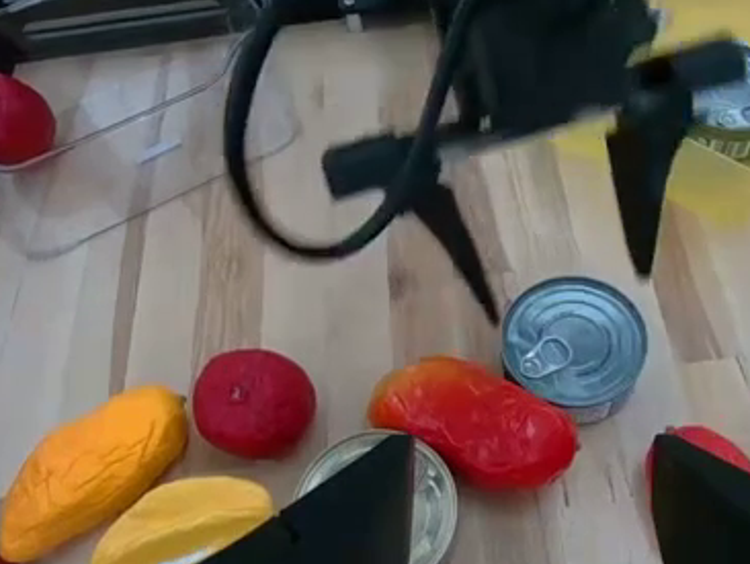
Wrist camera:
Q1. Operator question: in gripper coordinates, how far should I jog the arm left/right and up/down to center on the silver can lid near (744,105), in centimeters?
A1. Right: 18.0 cm; up: 5.3 cm

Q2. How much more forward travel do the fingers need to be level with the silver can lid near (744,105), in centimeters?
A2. Roughly 39.9 cm

